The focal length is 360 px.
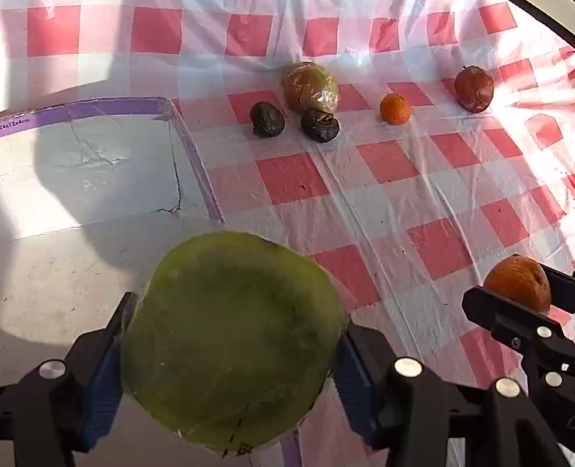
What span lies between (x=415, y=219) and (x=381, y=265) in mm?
69

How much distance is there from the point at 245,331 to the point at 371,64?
1.594 feet

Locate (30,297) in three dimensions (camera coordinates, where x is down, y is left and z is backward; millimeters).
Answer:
(55, 200, -229)

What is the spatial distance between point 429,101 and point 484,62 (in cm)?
14.2

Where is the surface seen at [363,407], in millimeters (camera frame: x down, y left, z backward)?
(41, -19, -77)

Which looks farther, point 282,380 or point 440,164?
point 440,164

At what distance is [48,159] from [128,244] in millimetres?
95

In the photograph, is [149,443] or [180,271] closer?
[180,271]

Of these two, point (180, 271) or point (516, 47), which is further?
point (516, 47)

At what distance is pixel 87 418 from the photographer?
6.3cm

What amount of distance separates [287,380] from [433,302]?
0.237 m

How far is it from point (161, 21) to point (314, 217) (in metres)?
0.257

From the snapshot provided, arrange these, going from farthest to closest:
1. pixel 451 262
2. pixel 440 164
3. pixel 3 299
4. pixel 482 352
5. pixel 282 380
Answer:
pixel 440 164 → pixel 451 262 → pixel 482 352 → pixel 3 299 → pixel 282 380

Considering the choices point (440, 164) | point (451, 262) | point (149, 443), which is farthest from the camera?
point (440, 164)

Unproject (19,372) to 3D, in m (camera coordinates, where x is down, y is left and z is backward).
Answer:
(0.109, 0.192, -0.197)

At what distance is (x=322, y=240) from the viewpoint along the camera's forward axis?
1.006ft

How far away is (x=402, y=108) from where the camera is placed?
0.392 meters

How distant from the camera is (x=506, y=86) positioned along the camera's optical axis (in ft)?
1.498

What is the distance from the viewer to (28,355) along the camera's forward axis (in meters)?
0.206

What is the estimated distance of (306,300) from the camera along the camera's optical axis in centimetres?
9.7

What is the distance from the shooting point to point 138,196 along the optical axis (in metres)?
0.268

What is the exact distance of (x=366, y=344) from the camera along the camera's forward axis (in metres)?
0.092

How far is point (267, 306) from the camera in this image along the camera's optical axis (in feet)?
0.311
